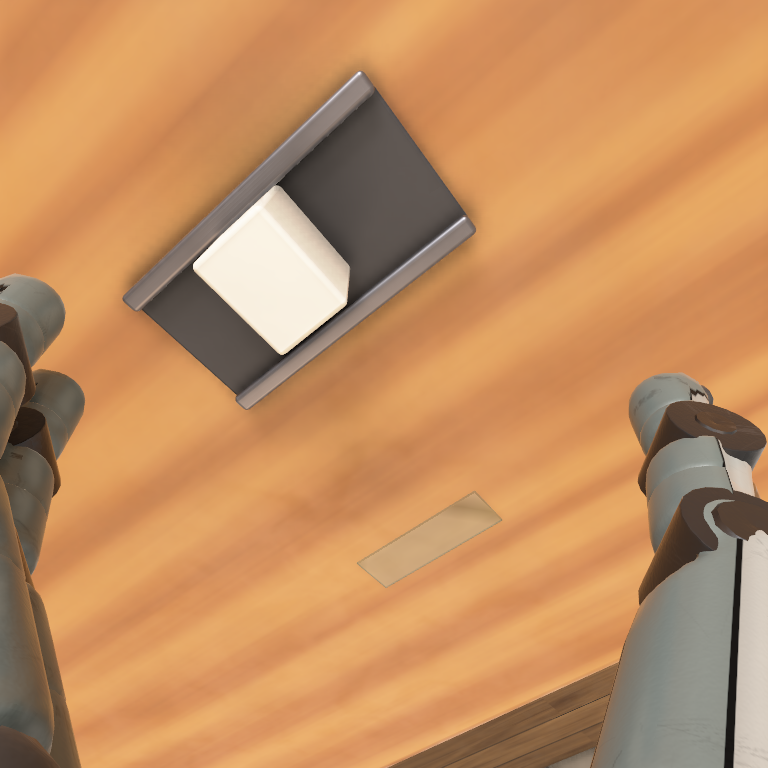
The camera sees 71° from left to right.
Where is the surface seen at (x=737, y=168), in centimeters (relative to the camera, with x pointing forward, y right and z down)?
(19.3, 12.7, -7.8)

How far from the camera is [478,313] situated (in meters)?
0.217

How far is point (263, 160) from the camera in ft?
0.615

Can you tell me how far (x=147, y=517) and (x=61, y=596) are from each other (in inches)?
3.16

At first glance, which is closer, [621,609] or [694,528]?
[694,528]

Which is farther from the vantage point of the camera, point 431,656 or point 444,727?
point 444,727

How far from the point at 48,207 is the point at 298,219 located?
0.306 feet

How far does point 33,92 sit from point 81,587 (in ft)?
0.782

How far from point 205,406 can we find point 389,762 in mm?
309

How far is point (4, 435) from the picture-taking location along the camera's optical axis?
0.262ft

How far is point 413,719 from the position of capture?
1.170ft

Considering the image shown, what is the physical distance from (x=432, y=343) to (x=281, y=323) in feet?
0.242

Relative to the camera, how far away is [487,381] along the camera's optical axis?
0.233m

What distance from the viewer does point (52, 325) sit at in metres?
0.111

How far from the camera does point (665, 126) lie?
0.186 meters

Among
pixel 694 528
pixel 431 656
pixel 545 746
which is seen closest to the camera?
pixel 694 528

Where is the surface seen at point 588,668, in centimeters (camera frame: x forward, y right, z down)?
(33.4, 12.8, 17.7)

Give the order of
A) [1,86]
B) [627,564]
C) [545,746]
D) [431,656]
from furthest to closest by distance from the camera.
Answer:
[545,746]
[431,656]
[627,564]
[1,86]

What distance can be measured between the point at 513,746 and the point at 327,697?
202.3 centimetres

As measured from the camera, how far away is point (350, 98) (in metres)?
0.172

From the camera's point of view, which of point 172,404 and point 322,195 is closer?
point 322,195

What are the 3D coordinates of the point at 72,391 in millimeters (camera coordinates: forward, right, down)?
(125, -72, 2)

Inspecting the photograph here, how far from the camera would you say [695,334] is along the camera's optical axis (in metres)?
0.225
